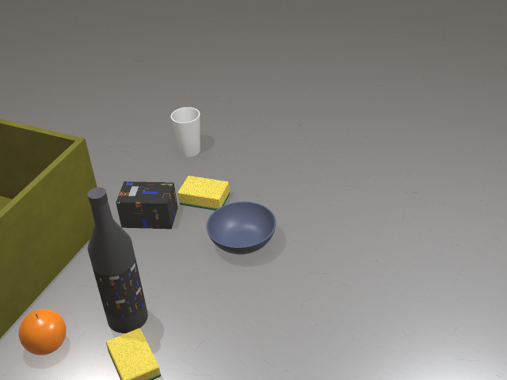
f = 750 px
[request] Find which of point x=282, y=134 and the box seen at x=147, y=205 lies farther from the camera.
[reply] point x=282, y=134
[request] What's the distance to the bowl seen at x=241, y=227 from the camera position, in feet? Number only.
[reply] 5.2
[request] What's the distance from my viewpoint to the cup seen at x=187, y=130, in feet? Number only.
[reply] 5.7
[request] How far away from the viewer does the bottle seen at x=115, y=268 sit, in feet? Number only.
[reply] 4.2
[request] Pick the nearer of point x=178, y=128 and point x=378, y=67.
[reply] point x=178, y=128
